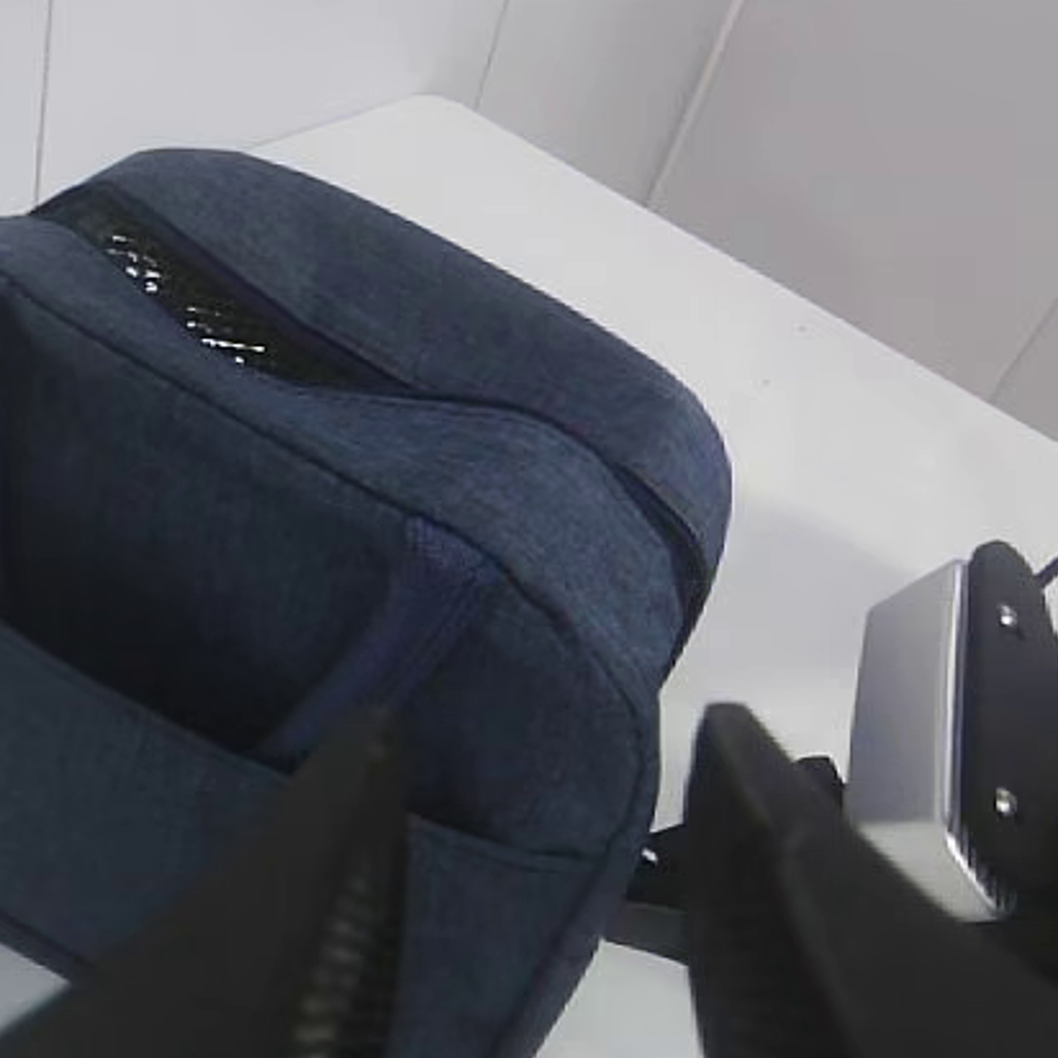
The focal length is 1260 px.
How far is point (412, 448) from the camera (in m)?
0.25
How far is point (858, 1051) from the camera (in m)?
0.07
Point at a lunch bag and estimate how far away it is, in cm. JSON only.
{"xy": [168, 555], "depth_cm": 27.3}
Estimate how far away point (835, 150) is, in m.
1.22
